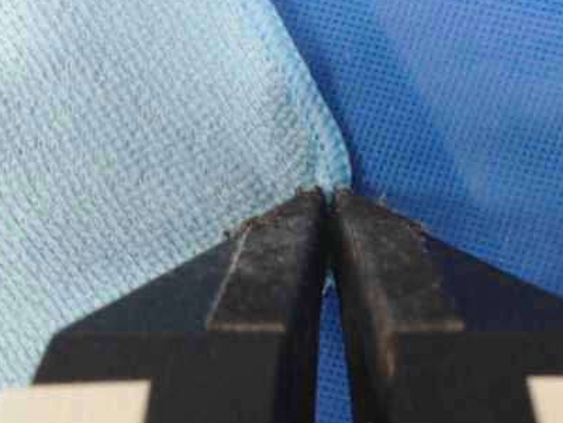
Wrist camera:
I'd like the distance from the camera to point x=532, y=65. Roughly is fine.
Roughly 6in.
quick q: point x=559, y=31 under 3.4in from the cam?
No.
Give me the range from the camera to point x=124, y=69. Roughly is fine.
Roughly 7in.
